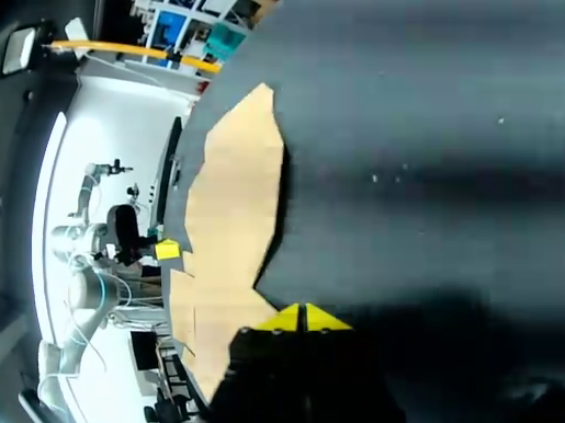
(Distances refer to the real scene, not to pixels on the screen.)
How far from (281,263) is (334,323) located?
0.07 metres

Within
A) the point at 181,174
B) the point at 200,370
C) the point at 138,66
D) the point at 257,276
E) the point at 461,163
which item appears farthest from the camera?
the point at 138,66

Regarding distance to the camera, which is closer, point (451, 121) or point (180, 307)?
point (451, 121)

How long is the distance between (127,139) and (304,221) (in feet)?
11.65

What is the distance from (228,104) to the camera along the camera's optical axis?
310mm

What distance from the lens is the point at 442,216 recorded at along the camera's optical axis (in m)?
0.07

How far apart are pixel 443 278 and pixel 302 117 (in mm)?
132

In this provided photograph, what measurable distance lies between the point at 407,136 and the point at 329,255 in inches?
2.76

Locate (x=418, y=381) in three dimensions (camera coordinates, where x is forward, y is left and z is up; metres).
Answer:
(0.062, -0.054, -0.069)

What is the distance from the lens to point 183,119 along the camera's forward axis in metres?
3.18

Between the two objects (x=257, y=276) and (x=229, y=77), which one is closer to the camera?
(x=257, y=276)

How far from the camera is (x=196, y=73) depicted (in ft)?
9.43

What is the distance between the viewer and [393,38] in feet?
0.30

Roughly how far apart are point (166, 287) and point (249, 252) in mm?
589

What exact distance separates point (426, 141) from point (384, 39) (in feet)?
0.25

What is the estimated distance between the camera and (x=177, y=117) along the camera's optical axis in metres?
1.33

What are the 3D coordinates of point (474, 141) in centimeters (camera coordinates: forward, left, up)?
(6.1, -7.1, 2.7)

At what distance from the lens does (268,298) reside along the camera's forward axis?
156 mm

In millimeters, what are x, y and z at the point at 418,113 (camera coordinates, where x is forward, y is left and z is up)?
(82, -59, 44)

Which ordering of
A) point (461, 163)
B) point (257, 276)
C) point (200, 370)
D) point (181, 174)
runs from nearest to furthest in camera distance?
point (461, 163) < point (257, 276) < point (200, 370) < point (181, 174)

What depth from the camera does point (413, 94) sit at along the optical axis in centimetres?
8.4

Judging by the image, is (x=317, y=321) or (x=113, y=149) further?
(x=113, y=149)

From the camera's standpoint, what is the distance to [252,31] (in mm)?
318
